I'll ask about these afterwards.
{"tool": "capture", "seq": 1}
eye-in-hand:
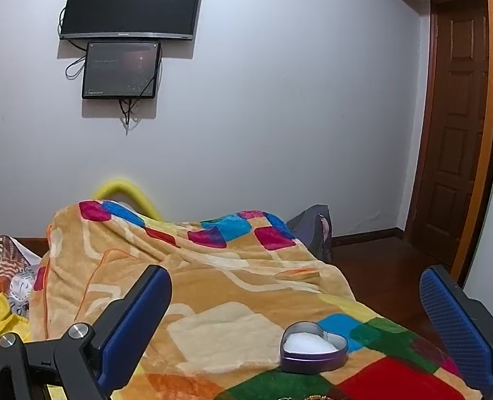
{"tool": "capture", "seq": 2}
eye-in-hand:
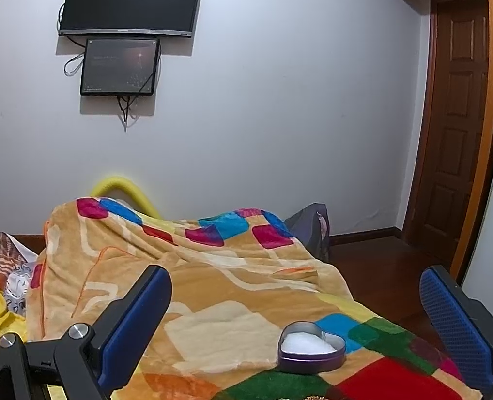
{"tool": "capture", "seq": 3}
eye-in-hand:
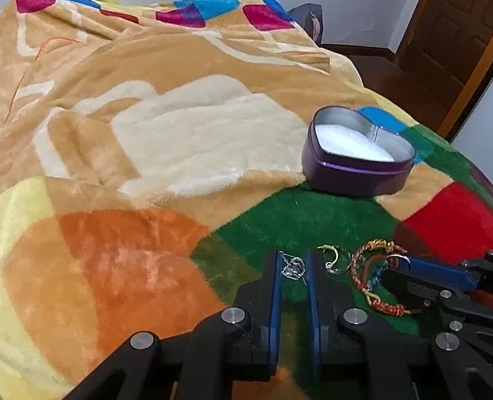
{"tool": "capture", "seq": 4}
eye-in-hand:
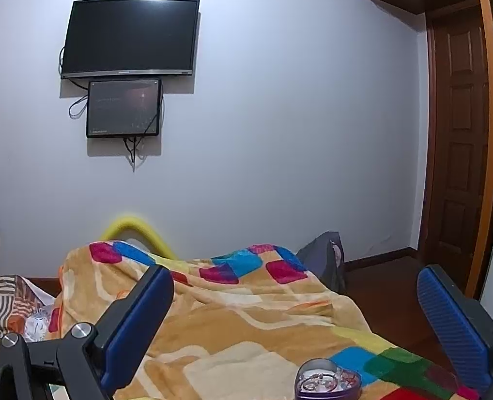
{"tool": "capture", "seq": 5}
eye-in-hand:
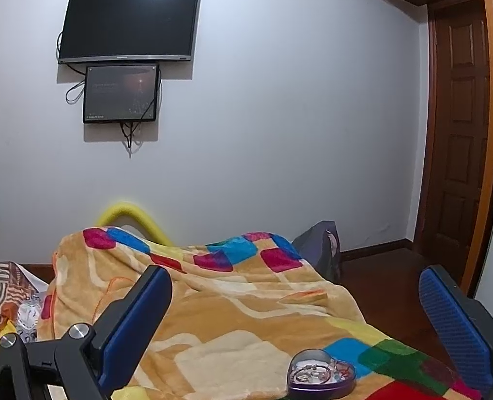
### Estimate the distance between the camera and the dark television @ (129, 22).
1.23 m

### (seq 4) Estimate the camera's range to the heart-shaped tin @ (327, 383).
0.37 m

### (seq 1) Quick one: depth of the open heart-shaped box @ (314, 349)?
0.40 m

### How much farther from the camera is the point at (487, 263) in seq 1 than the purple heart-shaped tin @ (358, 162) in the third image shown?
0.74 m

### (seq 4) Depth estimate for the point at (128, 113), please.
1.36 m

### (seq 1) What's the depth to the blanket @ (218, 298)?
0.53 m

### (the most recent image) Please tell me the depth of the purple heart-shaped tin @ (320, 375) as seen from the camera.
0.37 m

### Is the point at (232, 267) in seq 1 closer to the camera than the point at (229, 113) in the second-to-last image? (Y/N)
Y

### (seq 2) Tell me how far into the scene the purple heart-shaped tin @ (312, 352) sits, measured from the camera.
0.38 m

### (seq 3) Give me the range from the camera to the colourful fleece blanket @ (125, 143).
0.25 m

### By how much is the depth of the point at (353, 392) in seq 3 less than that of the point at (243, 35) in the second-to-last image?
1.38 m

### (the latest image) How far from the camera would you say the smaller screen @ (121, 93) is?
1.32 m

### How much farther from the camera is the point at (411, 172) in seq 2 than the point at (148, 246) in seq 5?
1.13 m

